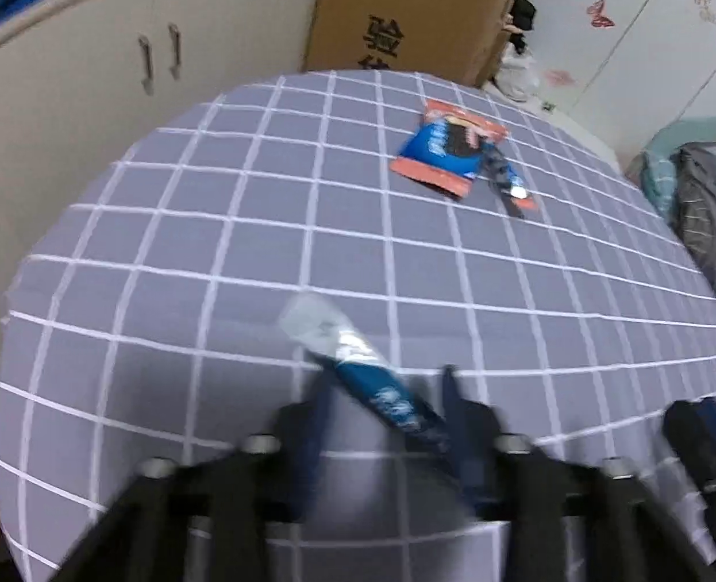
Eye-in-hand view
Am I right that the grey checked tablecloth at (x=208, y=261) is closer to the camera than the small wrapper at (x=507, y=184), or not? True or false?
true
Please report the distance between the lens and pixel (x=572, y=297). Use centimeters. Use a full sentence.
From where the picture was taken, pixel (x=572, y=297) is about 17.4cm away.
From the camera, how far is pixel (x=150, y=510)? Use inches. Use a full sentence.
The distance from the camera to pixel (x=150, y=510) is 2.1in.
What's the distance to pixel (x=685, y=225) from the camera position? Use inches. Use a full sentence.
Seen from the camera, pixel (x=685, y=225) lies at a depth of 29.1in.
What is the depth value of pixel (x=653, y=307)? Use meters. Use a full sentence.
Pixel (x=653, y=307) appears at a camera distance of 0.191m.
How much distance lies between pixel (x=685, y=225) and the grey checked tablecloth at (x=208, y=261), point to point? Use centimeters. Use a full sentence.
Between pixel (x=685, y=225) and the grey checked tablecloth at (x=208, y=261), the distance is 125.9cm.
